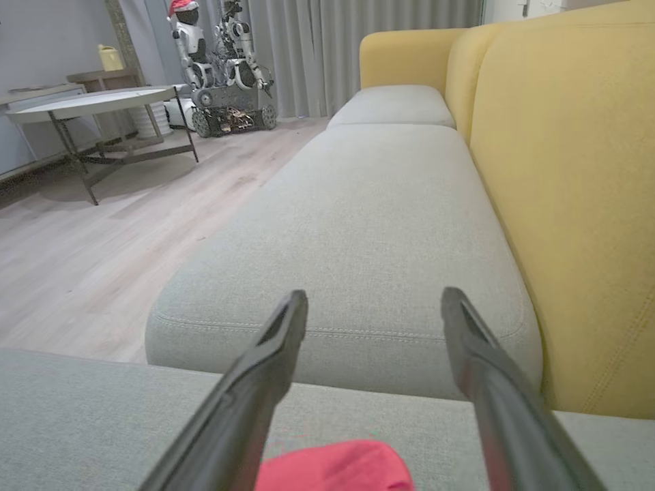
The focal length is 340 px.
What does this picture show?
A two-fingered gripper is over a grey and yellow sofa with a red item below it, while a table and humanoid-looking robots stand in the background near grey curtains.
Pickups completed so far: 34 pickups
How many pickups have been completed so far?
34 pickups
Can you tell me whether the surface at column 128, row 136 or the yellow backrest @ column 649, row 204 is closer to the camera? Tell me briefly.
Pretty sure it's the yellow backrest @ column 649, row 204.
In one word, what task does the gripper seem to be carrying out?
Grasping
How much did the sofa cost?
The photo can't tell us what the sofa cost.
